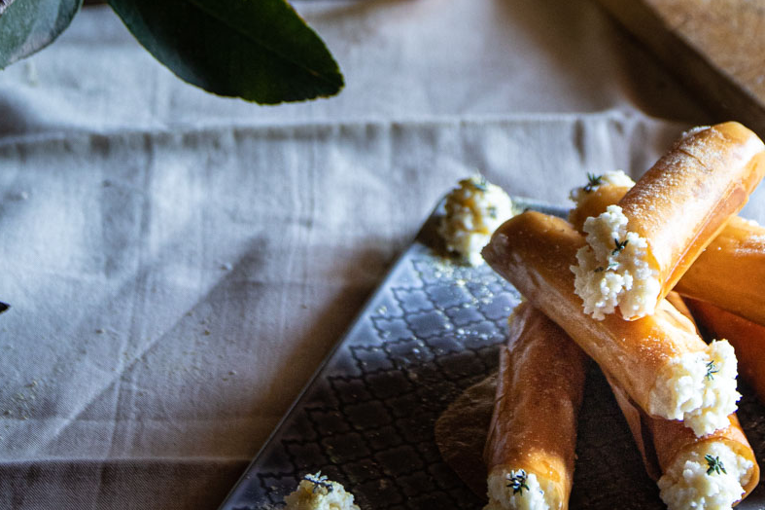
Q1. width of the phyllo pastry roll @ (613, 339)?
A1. 2.2 centimeters

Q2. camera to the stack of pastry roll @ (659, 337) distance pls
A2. 52.2 centimeters

